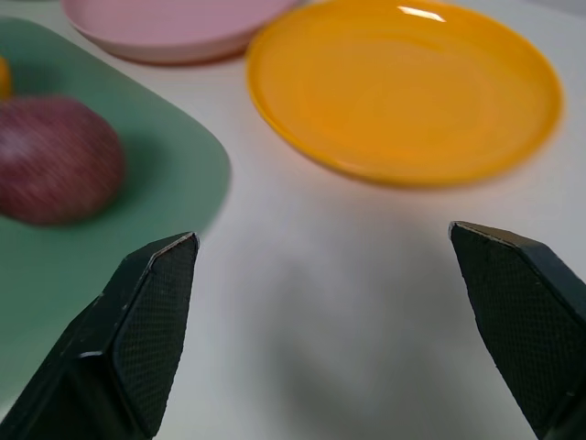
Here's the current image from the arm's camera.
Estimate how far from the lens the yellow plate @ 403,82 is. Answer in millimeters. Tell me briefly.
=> Around 264 mm.
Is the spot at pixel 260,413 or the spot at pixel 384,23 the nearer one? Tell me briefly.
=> The closer one is the spot at pixel 260,413.
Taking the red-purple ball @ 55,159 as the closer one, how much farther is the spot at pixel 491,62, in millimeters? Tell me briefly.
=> The spot at pixel 491,62 sits 124 mm further back.
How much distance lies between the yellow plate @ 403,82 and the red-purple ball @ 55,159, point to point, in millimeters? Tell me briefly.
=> Just about 228 mm.
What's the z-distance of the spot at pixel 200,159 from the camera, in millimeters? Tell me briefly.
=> Roughly 217 mm.
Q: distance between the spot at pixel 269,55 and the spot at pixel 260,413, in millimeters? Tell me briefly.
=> About 232 mm.
